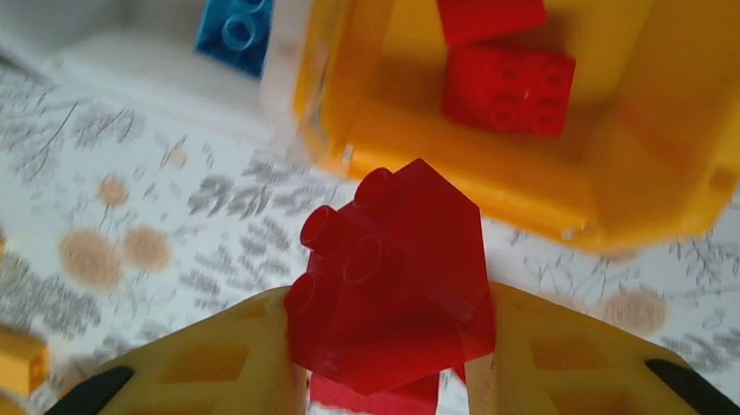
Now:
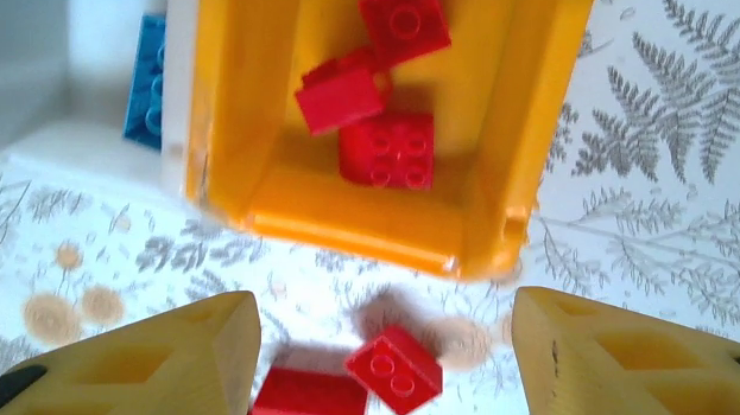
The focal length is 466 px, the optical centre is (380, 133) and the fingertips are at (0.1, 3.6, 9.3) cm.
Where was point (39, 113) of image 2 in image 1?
[96, 17]
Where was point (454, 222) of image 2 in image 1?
[582, 181]
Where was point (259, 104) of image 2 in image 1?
[370, 16]
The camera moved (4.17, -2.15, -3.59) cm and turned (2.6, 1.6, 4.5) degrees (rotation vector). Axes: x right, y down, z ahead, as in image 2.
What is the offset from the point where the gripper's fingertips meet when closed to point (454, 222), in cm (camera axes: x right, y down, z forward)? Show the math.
In image 1: (582, 181)
Lens distortion: small
Without the rotation = (582, 181) rotated by (-2.6, -1.6, -4.5) degrees = (572, 186)
Shift in x = 572 - 454 = 118 px
Pixels from centre = 572 - 380 = 192 px
Depth = (focal length · move right - pixels from centre · move ahead) / shift = (466 · 4.17 - 192 · (-3.59)) / 118 = (1943.22 - (-689.28)) / 118 = 2632.5 / 118 = 22.3 cm
Right of the camera = (x - centre x) · depth / focal length = (454 - 380) · 22.3 / 466 = 3.5 cm
Down from the camera = (y - centre y) · depth / focal length = (222 - 133) · 22.3 / 466 = 4.3 cm
Offset = (right, down, depth) - fingertips = (3.5, 4.3, 22.3) - (0.1, 3.6, 9.3) = (3.4, 0.7, 13.0) cm
Is that point where the fingertips would close? no
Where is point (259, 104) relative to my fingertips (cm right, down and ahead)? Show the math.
In image 1: (370, 16)
Lens distortion: small
Without the rotation = (370, 16) rotated by (-2.6, -1.6, -4.5) degrees = (349, 40)
Shift in x = 349 - 259 = 90 px
Pixels from centre = 349 - 380 = -31 px
Depth = (focal length · move right - pixels from centre · move ahead) / shift = (466 · 4.17 - (-31) · (-3.59)) / 90 = (1943.22 - 111.29) / 90 = 1831.93 / 90 = 20.4 cm
Right of the camera = (x - centre x) · depth / focal length = (259 - 380) · 20.4 / 466 = -5.3 cm
Down from the camera = (y - centre y) · depth / focal length = (104 - 133) · 20.4 / 466 = -1.3 cm
Offset = (right, down, depth) - fingertips = (-5.3, -1.3, 20.4) - (0.1, 3.6, 9.3) = (-5.4, -4.9, 11.1) cm
Is that point where the fingertips would close? no
